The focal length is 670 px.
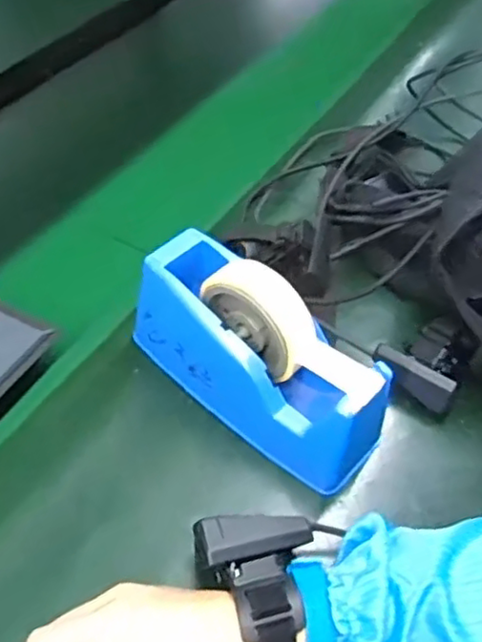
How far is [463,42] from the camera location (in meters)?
0.943

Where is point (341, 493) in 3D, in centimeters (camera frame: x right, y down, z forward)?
(7.3, 12.5, 47.4)

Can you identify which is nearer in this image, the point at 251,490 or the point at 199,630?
the point at 199,630

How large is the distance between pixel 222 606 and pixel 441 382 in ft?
0.769

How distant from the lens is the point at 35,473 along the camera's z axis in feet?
1.538

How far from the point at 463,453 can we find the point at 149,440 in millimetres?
238

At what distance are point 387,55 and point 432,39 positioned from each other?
2.95 inches

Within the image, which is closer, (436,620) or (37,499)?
(436,620)

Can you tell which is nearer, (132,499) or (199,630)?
(199,630)

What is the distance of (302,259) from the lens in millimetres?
565

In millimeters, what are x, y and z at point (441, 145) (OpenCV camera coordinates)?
(226, -197, 740)

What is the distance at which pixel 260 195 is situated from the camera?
26.30 inches

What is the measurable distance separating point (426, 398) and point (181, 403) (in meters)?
0.188

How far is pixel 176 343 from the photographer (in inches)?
19.42

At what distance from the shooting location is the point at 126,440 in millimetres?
497

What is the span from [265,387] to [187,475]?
98 mm

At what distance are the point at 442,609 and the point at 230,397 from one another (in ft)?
0.656

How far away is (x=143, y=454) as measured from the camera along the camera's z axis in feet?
1.622

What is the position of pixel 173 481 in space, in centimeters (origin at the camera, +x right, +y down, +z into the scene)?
(-4.9, 11.8, 49.0)

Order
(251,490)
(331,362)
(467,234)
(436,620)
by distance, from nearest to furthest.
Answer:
1. (436,620)
2. (331,362)
3. (251,490)
4. (467,234)

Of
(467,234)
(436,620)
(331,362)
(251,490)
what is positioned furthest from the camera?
(467,234)

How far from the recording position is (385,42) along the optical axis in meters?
0.900

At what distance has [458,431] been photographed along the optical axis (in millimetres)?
505
